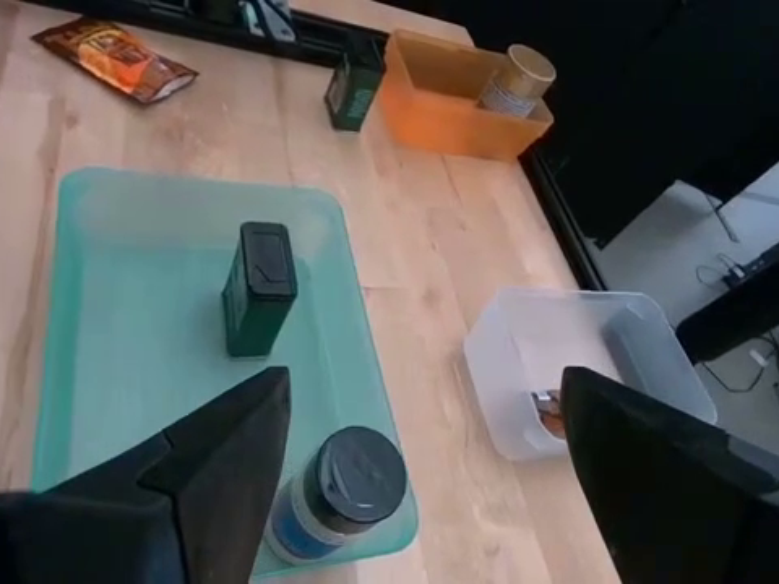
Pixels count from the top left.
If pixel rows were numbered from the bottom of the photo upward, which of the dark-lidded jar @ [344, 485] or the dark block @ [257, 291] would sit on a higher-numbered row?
The dark block
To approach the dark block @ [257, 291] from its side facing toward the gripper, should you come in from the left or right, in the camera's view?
Right
